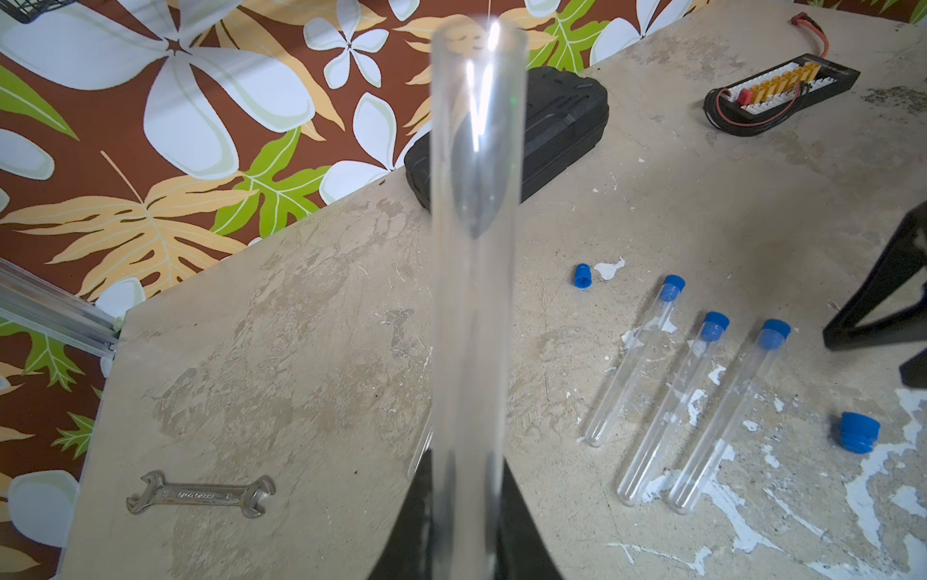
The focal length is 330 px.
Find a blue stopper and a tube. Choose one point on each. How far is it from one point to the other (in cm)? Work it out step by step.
Blue stopper: pixel (584, 274), depth ≈ 31.5 cm
Tube: pixel (703, 464), depth ≈ 22.5 cm
Difference across the image ≈ 13.5 cm
Depth difference = 31.5 - 22.5 = 9.0 cm
Total distance = √(difference across the image² + depth difference²) = √(13.5² + 9.0²) = 16.2 cm
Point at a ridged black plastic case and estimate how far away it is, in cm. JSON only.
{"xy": [568, 99], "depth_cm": 38.6}
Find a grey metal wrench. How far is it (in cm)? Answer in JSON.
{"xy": [178, 494], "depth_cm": 29.6}
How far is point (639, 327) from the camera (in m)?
0.29
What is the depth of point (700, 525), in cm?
21.0
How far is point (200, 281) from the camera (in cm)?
46.6
